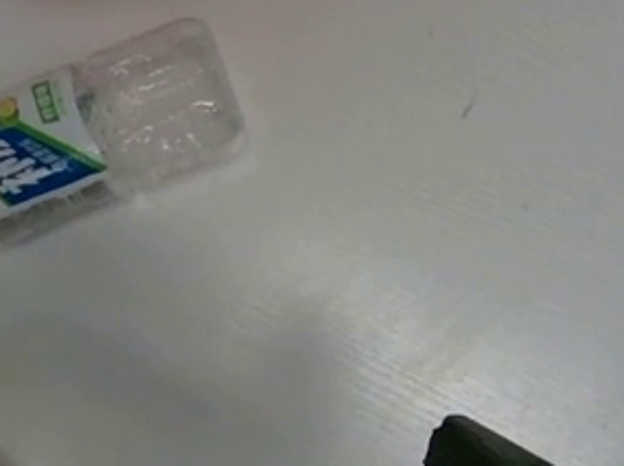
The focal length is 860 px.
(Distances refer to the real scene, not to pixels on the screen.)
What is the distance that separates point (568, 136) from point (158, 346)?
236mm

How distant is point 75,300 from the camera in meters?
0.448

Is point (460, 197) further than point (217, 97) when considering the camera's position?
Yes

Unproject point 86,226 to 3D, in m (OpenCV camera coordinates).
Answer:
(-0.121, -0.004, 0.452)

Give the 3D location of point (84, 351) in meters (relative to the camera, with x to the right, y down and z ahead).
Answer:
(-0.121, 0.063, 0.445)

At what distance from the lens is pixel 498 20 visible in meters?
0.468

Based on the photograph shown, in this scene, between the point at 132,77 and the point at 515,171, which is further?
the point at 515,171

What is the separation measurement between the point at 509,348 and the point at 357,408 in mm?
82

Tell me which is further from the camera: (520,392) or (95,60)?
(520,392)

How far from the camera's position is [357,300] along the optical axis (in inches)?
17.73

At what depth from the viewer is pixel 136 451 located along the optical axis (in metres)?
0.439

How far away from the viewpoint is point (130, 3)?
0.466 m

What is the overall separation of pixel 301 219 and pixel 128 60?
4.76 inches

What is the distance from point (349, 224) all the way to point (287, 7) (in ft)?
0.391

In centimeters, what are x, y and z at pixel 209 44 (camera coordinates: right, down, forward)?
(-4.8, -8.7, 40.5)

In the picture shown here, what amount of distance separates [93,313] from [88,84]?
123 mm

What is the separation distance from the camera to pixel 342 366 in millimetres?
447

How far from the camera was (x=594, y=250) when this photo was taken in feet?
1.495

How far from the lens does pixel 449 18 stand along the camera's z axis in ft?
1.535

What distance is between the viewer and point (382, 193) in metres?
0.457
